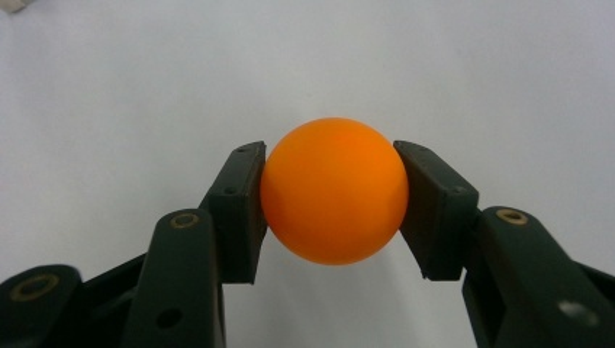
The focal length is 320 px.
Ranking pixel <415, 139> and the ball @ <334, 190> by depth, the farther comes out as pixel <415, 139>.
The depth at pixel <197, 277> is 57 mm.
The picture puts pixel <154, 36> at a depth of 165 mm.
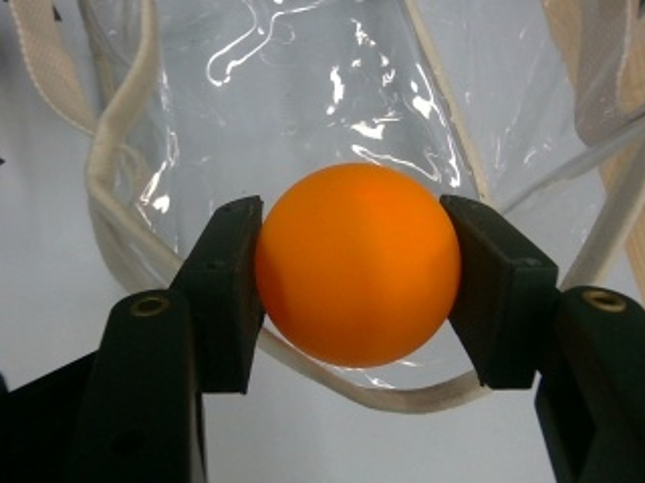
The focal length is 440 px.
Ranking pixel <37, 105> and the orange ball @ <357, 264> by depth, the farther comes out as pixel <37, 105>.
The depth at pixel <531, 306> is 77 mm.
The picture puts pixel <293, 135> at a depth of 326 mm.
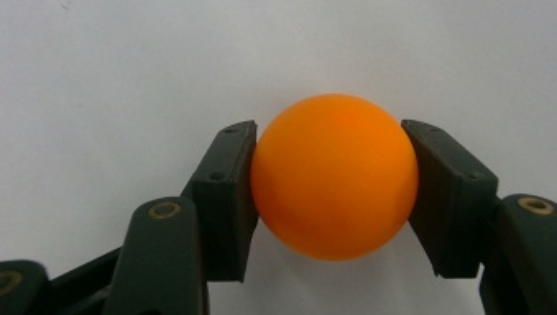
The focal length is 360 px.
Ranking the white sheet @ <120, 41> and the orange ball @ <334, 176> by depth, the farther comes out as the white sheet.
The depth at pixel <66, 260> is 122 mm.
The picture puts pixel <216, 286> at a depth of 117 mm.
